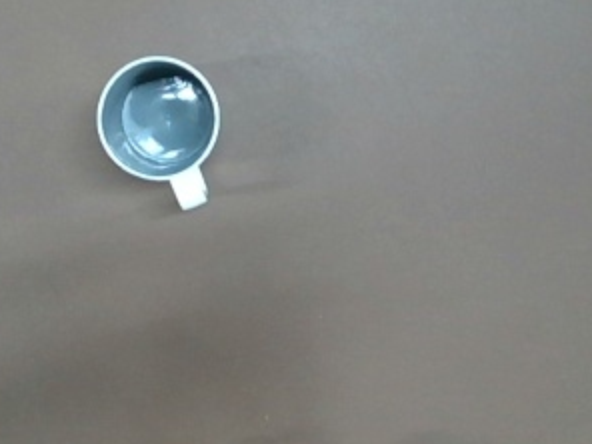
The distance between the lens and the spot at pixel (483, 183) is 628 mm.
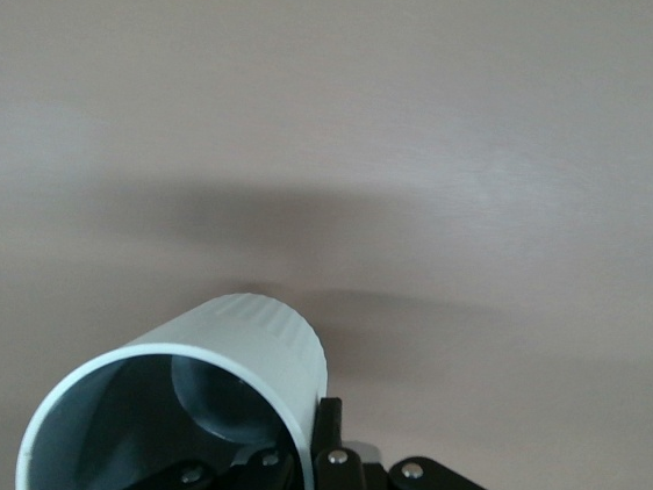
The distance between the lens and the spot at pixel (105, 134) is 246 mm.
